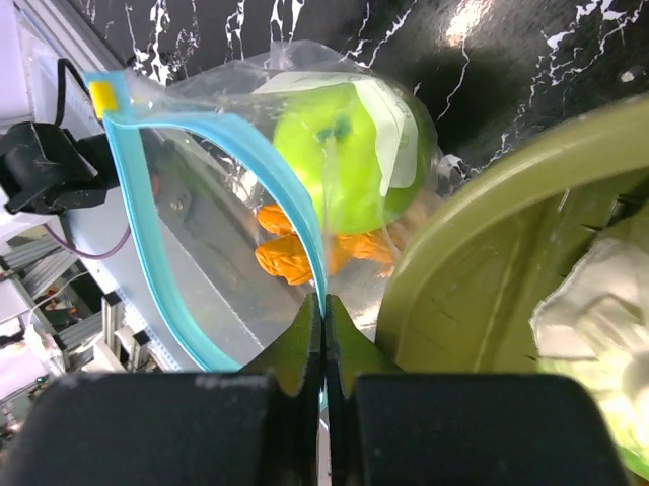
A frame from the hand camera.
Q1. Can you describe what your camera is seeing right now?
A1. My gripper is at the edge of a clear bag with a blue rim that holds a bright green round object and something crumpled and orange, on a black marbled surface beside an olive-green container.

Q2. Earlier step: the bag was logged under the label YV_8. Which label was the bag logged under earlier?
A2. The bag was logged under the label YV_8.

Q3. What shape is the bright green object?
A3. Roundish

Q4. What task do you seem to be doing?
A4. Handling a clear zipper bag

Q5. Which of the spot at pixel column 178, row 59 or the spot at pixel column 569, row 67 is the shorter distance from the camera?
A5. The spot at pixel column 569, row 67

